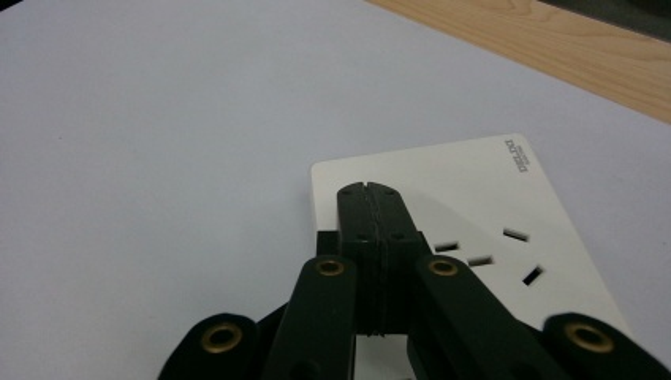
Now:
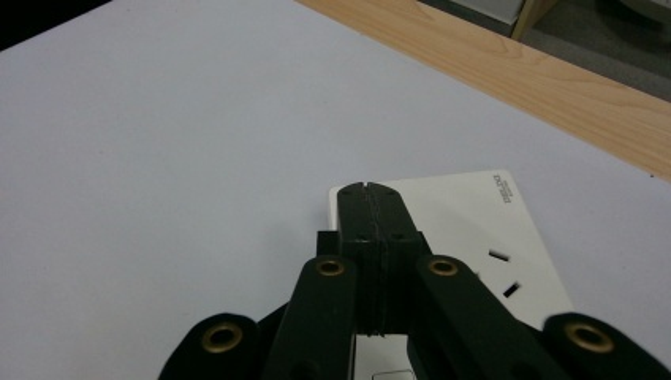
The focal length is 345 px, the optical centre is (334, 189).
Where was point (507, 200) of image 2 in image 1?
[522, 168]
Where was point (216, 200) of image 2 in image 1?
[189, 184]
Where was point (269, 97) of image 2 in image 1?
[248, 68]
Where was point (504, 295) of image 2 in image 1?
[523, 283]
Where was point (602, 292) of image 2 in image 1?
[637, 272]
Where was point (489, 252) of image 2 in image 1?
[504, 231]
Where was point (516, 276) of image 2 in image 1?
[537, 259]
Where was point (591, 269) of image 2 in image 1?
[622, 247]
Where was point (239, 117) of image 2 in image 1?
[215, 92]
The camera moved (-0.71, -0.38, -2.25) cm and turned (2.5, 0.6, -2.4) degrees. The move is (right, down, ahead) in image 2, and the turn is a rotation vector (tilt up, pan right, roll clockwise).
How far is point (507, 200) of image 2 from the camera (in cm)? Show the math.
In image 1: (522, 168)
Lens distortion: small
With the camera's turn undone = (522, 168) rotated by (-2.5, -0.6, 2.4) degrees = (518, 191)
Parallax in x = 518 - 507 = 11 px
Pixels from centre = 518 - 334 = 184 px
Depth = (focal length * move right - pixels from centre * move ahead) / parallax = (345 * (-0.71) - 184 * (-2.25)) / 11 = (-244.95 - (-414)) / 11 = 169.05 / 11 = 15.4 cm
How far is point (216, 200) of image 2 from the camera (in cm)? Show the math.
In image 1: (189, 184)
Lens distortion: small
With the camera's turn undone = (189, 184) rotated by (-2.5, -0.6, 2.4) degrees = (185, 193)
Parallax in x = 185 - 216 = -31 px
Pixels from centre = 185 - 334 = -149 px
Depth = (focal length * move right - pixels from centre * move ahead) / parallax = (345 * (-0.71) - (-149) * (-2.25)) / (-31) = (-244.95 - 335.25) / (-31) = -580.2 / (-31) = 18.7 cm
